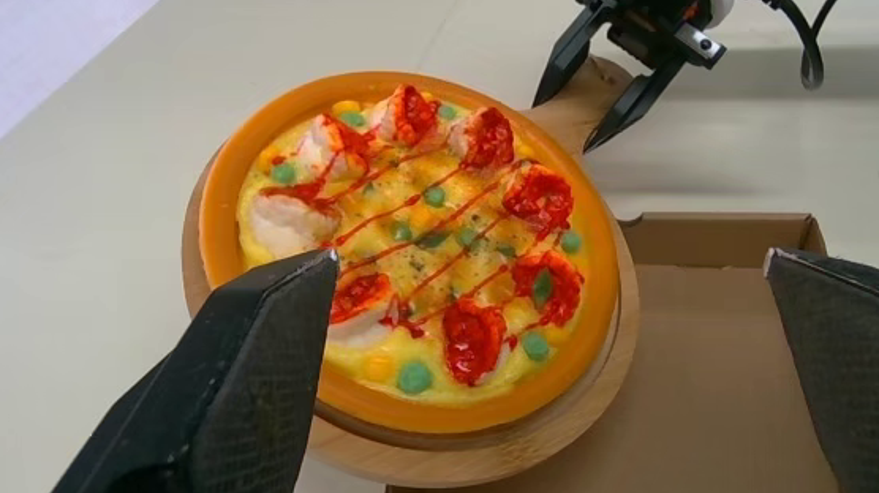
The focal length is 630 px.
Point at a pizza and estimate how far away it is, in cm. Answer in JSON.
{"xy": [456, 233], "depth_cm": 24.2}
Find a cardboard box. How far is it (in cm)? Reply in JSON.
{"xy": [702, 484], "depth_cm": 26.5}
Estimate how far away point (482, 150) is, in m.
0.267
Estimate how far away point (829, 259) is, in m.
0.088
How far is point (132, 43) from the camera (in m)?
0.690
